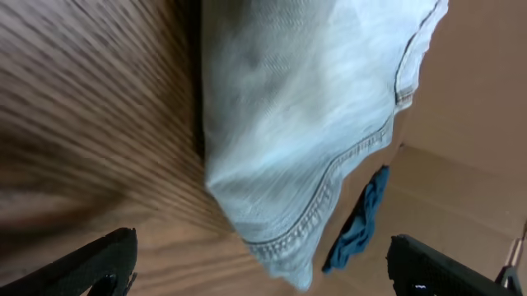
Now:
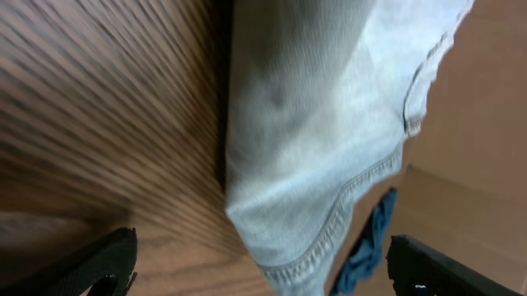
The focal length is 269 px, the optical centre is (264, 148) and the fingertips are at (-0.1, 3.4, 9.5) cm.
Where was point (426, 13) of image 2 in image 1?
out of view
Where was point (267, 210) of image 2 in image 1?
[250, 184]
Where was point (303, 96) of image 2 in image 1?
[281, 54]
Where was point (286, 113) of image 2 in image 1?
[263, 73]
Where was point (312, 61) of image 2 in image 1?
[288, 13]
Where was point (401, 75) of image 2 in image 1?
[392, 44]
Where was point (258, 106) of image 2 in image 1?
[231, 65]
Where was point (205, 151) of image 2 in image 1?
[181, 122]
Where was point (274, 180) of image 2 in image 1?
[256, 151]
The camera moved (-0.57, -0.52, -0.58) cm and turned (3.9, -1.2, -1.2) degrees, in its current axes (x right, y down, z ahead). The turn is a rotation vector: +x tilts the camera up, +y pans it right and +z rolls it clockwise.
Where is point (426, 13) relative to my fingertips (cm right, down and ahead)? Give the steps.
In image 1: out of view, so can't triangulate
Estimated depth ≈ 17.4 cm
Right of the camera ≈ 10.7 cm
Down from the camera ≈ -8.9 cm
Offset = (right, down, depth) - fingertips = (10.7, -8.9, 17.4) - (-0.1, 3.4, 9.5) = (10.8, -12.3, 7.9) cm
Is that point where the fingertips would close? no
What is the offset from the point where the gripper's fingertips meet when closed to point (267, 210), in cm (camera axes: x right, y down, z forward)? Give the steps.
In image 1: (250, 184)
Lens distortion: small
With the camera's turn undone = (250, 184) rotated by (-3.9, 1.2, 1.2) degrees = (255, 203)
Shift in x = 255 - 267 = -12 px
Pixels from centre = 255 - 264 = -9 px
Depth = (focal length · move right - pixels from centre · move ahead) / shift = (269 · (-0.57) - (-9) · (-0.58)) / (-12) = (-153.33 - 5.22) / (-12) = -158.55 / (-12) = 13.2 cm
Right of the camera = (x - centre x) · depth / focal length = (267 - 264) · 13.2 / 269 = 0.1 cm
Down from the camera = (y - centre y) · depth / focal length = (210 - 148) · 13.2 / 269 = 3.0 cm
Offset = (right, down, depth) - fingertips = (0.1, 3.0, 13.2) - (-0.1, 3.4, 9.5) = (0.2, -0.4, 3.7) cm
Is that point where the fingertips would close? no
